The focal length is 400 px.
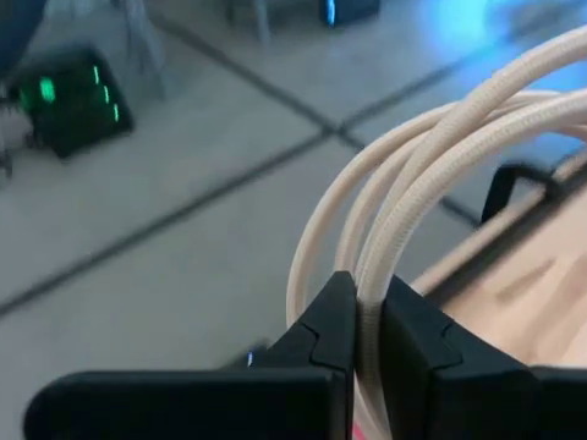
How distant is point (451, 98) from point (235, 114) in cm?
136.5

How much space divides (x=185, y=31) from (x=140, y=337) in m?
3.035

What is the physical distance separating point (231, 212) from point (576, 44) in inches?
75.57

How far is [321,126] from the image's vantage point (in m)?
2.355

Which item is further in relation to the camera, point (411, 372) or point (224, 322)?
point (224, 322)

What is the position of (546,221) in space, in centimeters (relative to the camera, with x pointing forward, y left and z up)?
(50.5, -34.1, -0.2)

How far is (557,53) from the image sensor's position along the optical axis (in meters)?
0.079

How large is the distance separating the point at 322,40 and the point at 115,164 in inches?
73.86

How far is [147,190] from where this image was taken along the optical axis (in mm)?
2210

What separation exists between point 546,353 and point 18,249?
2.305 metres

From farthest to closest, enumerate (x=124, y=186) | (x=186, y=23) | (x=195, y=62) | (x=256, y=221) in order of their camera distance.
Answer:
(x=186, y=23), (x=195, y=62), (x=124, y=186), (x=256, y=221)

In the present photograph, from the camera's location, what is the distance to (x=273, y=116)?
2.514 meters

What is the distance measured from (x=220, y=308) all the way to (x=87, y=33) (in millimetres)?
2518

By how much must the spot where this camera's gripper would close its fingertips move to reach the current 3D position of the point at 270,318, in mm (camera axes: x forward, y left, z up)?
(1394, 102, -351)

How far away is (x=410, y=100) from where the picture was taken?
241.6 cm

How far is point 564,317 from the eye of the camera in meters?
0.411

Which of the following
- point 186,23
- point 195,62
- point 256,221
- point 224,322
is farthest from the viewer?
point 186,23

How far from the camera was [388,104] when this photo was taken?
2.423 m

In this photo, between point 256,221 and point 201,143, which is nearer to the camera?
point 256,221

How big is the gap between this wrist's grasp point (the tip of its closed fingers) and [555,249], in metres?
0.480

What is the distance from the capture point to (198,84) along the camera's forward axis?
296.9cm

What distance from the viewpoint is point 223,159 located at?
228.2 cm

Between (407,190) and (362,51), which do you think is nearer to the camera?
(407,190)

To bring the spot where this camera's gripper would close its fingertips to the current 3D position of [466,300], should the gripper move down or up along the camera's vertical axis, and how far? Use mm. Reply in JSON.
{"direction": "down", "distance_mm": 74}

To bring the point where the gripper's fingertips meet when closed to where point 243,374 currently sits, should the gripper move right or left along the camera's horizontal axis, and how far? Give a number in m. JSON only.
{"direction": "left", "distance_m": 0.024}

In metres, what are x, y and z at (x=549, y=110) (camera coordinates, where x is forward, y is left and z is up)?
(0.077, -0.053, 0.023)

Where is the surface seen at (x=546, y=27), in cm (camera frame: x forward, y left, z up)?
(283.1, -191.0, 146.1)
